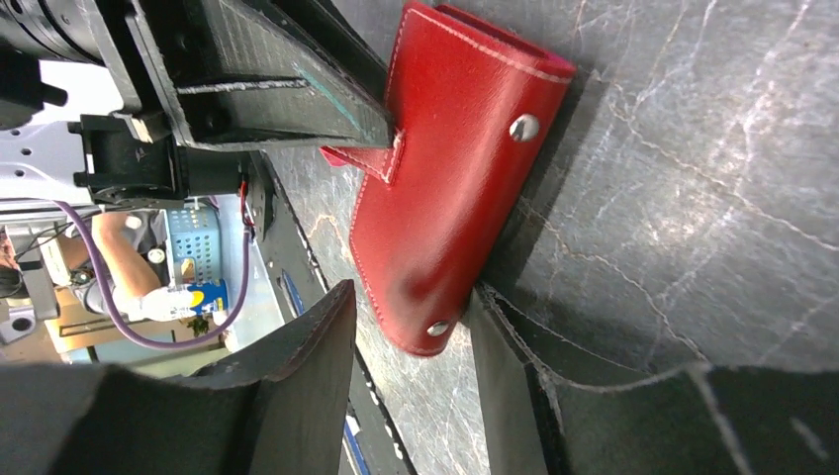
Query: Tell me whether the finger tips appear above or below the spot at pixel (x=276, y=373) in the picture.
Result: Above.
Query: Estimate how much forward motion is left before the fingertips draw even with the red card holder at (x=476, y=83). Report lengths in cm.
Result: 2.1 centimeters.
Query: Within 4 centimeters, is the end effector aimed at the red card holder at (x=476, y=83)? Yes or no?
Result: No.
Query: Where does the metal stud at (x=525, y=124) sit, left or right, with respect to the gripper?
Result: Right.
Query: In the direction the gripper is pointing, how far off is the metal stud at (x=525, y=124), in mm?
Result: 6 millimeters.
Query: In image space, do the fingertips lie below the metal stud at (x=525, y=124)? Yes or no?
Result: Yes.
